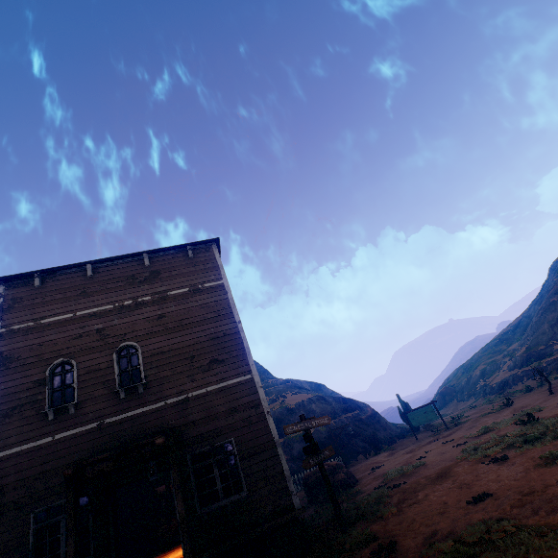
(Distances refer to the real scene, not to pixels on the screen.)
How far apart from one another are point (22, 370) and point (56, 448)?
283 centimetres

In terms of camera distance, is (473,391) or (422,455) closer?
(422,455)

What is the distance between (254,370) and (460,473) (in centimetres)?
766

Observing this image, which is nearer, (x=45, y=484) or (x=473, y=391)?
(x=45, y=484)

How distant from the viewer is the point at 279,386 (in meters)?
43.6

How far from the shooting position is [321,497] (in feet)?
46.8

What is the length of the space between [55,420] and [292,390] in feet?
117

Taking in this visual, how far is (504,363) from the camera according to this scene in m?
43.4

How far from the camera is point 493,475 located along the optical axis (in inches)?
357

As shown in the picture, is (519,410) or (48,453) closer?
(48,453)

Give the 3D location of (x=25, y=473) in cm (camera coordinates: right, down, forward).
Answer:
(-699, 534, 817)

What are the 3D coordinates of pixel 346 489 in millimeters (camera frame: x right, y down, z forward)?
(3258, 10363, 15153)

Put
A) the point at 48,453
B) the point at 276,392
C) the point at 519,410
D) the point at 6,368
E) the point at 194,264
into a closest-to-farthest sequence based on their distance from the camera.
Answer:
the point at 48,453, the point at 6,368, the point at 194,264, the point at 519,410, the point at 276,392

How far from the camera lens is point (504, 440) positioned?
1248cm

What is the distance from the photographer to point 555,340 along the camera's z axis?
34582 mm

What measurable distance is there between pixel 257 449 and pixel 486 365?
173 feet

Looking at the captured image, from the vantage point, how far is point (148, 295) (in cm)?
1168

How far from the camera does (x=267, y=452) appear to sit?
934 centimetres

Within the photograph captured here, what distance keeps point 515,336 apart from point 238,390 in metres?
59.2

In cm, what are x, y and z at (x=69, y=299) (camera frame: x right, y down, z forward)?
(-778, 75, 1112)

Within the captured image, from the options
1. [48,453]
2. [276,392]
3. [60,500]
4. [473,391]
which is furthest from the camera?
[473,391]

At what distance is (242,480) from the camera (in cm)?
881

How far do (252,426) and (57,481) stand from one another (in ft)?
18.0
